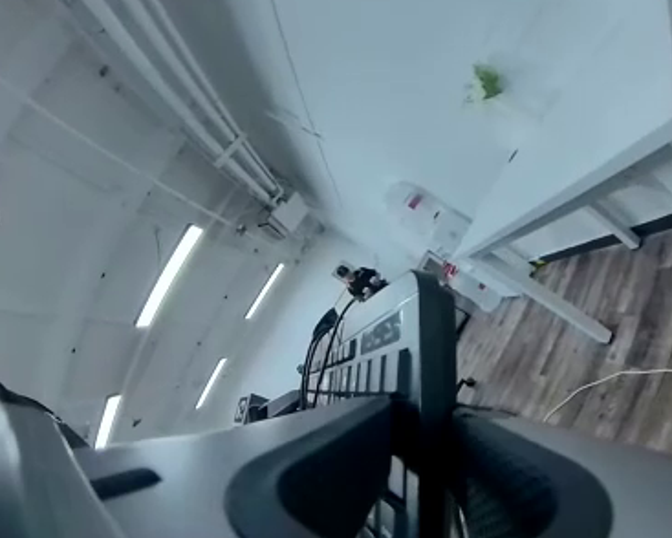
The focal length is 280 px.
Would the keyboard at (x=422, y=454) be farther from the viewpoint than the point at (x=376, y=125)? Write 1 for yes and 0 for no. 0
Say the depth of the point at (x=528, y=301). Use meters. approx. 1.714 m
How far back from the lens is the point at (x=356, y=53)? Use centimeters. approx. 120.9 cm
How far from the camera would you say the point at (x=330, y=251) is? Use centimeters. approx. 565.1 cm
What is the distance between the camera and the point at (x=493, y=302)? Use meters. approx. 2.269 m
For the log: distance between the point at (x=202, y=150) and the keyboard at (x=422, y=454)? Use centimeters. approx. 340.4 cm
